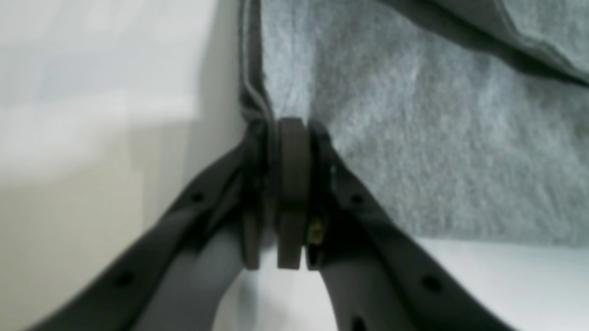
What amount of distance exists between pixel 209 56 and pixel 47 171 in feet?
0.236

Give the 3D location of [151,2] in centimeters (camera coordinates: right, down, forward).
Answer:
(-5.8, -6.5, 13.7)

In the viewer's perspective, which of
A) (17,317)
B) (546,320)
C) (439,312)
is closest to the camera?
(439,312)

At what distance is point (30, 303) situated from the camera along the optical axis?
108 mm

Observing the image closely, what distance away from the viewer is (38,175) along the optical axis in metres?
0.118

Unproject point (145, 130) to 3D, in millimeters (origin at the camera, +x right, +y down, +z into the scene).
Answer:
(-55, -13, 125)

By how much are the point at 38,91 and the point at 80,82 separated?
16mm

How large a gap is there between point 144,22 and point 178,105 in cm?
3.8

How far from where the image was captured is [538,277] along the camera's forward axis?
0.440 ft

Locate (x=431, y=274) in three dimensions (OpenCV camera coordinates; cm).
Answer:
(2.5, 2.0, 6.5)

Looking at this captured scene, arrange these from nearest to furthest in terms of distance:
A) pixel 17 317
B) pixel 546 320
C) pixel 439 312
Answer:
pixel 439 312 < pixel 17 317 < pixel 546 320

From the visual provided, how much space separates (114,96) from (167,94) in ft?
0.064

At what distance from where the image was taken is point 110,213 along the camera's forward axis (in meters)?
0.117

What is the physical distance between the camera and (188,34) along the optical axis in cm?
13.6

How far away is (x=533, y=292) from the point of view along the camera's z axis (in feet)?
0.439

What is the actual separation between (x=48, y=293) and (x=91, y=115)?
2.48 inches

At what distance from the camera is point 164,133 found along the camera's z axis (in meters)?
0.126

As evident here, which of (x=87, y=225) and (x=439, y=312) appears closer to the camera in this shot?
(x=439, y=312)

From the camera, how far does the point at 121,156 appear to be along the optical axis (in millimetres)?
122

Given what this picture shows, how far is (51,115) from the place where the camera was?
12.3 cm

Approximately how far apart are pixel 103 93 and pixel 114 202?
0.137 ft
